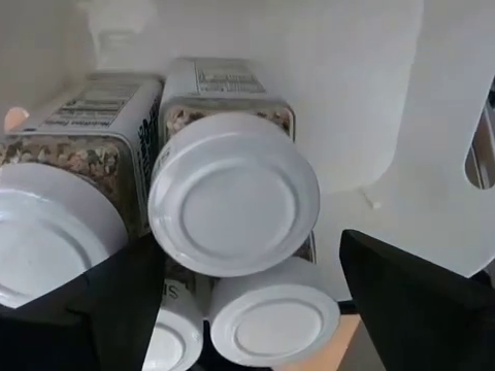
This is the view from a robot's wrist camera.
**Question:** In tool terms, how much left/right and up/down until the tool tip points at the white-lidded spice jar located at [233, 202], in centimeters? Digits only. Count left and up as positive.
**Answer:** 0.6, 2.3

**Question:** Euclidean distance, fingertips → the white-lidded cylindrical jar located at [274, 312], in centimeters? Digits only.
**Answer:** 2.2

